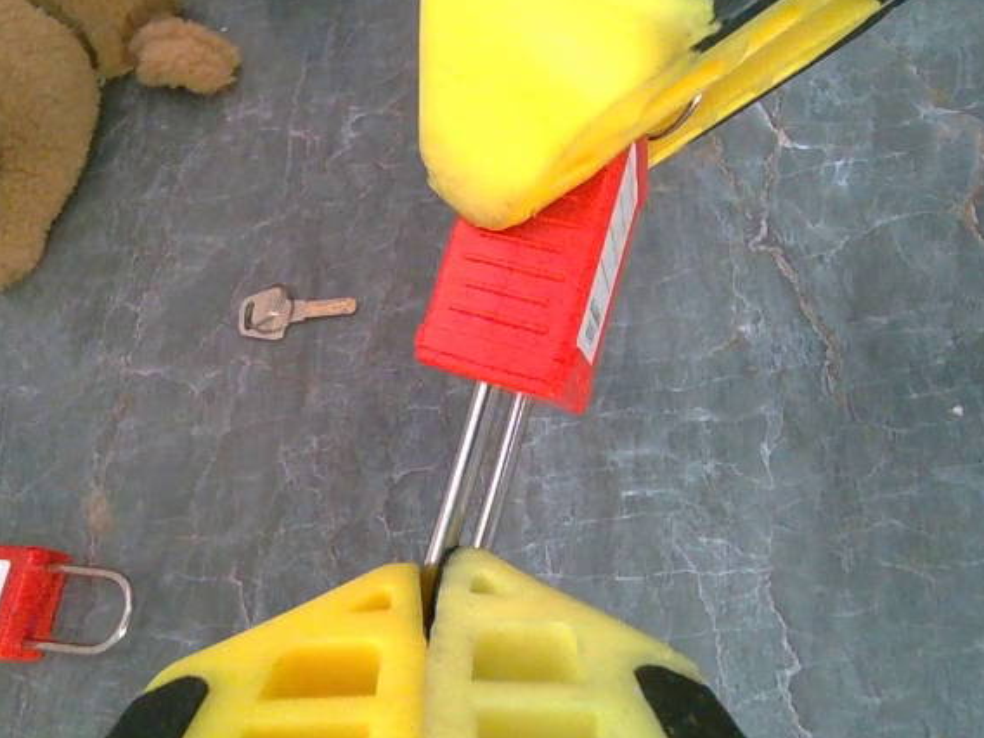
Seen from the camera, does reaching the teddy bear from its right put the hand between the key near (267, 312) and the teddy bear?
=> yes
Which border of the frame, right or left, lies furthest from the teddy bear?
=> right
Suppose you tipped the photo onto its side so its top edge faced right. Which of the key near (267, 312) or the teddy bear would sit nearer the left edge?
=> the key
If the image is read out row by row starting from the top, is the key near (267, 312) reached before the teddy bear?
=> no
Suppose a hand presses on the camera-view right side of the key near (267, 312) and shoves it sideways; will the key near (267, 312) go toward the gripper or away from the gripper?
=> away from the gripper
